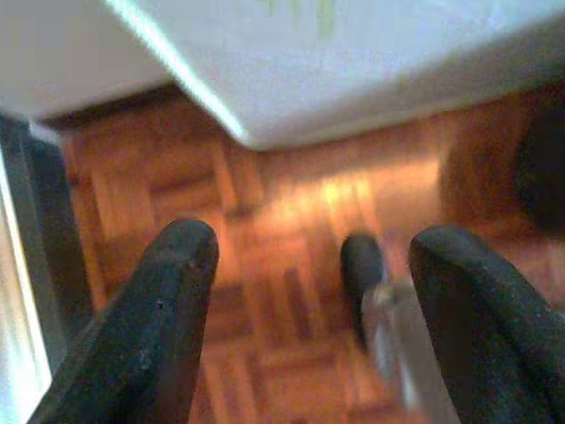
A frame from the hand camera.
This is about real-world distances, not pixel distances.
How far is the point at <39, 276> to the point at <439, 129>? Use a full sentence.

The 3D distance between the point at <39, 276> and the point at <439, 129> comes to 66.7 centimetres.

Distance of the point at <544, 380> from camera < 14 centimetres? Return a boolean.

true

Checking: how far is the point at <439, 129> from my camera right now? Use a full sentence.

Judging by eye, the point at <439, 129> is 62.0 centimetres from the camera.

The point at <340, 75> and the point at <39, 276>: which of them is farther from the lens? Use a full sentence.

When the point at <340, 75> and the point at <39, 276> are compared by camera distance, the farther is the point at <39, 276>.

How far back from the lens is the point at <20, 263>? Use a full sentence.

The point at <20, 263> sits 61.5 centimetres from the camera.

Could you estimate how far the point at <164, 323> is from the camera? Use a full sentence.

In this image, the depth of the point at <164, 323> is roughly 6.3 centimetres.

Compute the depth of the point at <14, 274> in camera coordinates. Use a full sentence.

Looking through the camera, the point at <14, 274> is about 61.4 centimetres away.

